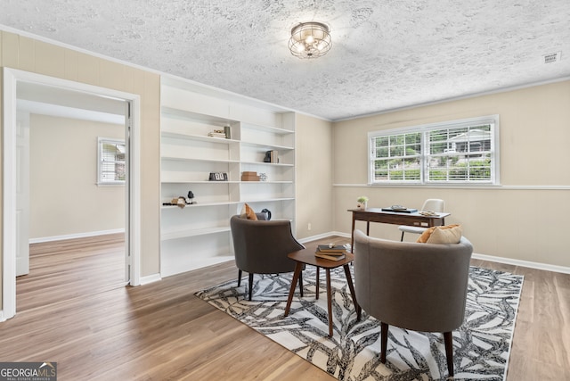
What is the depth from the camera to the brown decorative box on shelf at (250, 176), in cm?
446.5
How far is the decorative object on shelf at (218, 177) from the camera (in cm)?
414.8
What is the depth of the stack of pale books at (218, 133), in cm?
408.6
